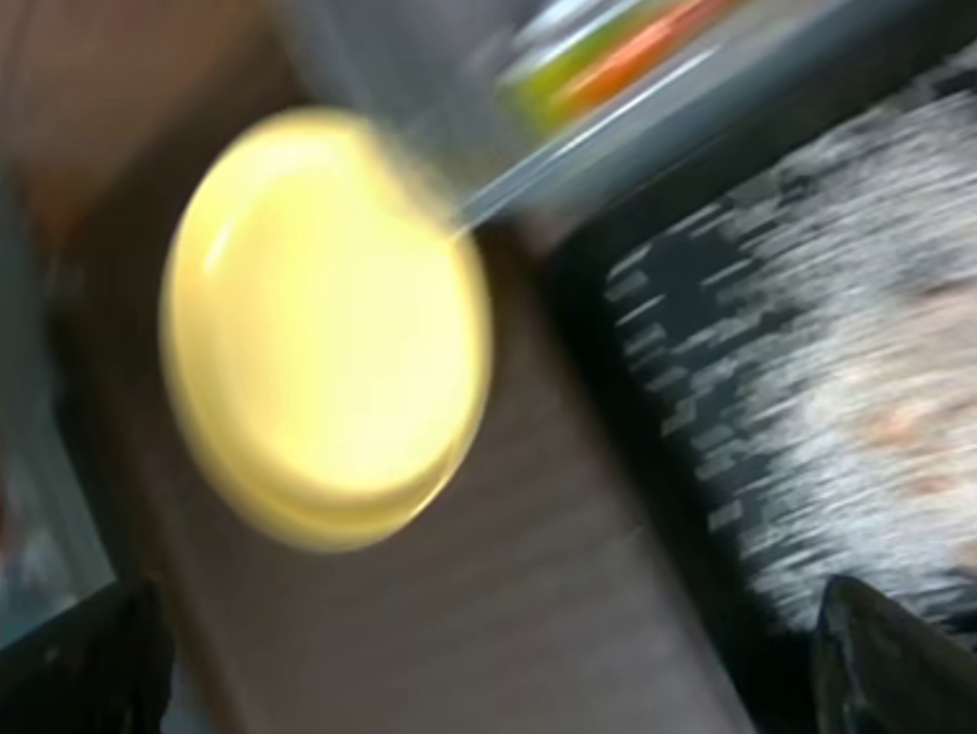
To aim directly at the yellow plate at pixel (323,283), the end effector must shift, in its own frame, down.
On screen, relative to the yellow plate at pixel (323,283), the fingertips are lower.
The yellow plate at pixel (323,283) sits 29.8 cm from the gripper's fingertips.
